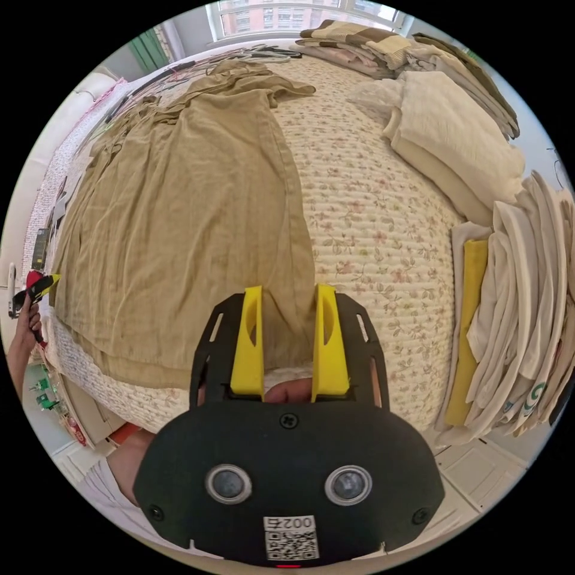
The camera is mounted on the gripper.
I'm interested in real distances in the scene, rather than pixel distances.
The distance of the point at x=178, y=266 from the point at x=223, y=194 is about 9.5 cm.
The point at x=303, y=196 has a depth from the camera of 17.2 cm.
From where the picture was taken, the point at x=398, y=247 is about 16.6 cm away.
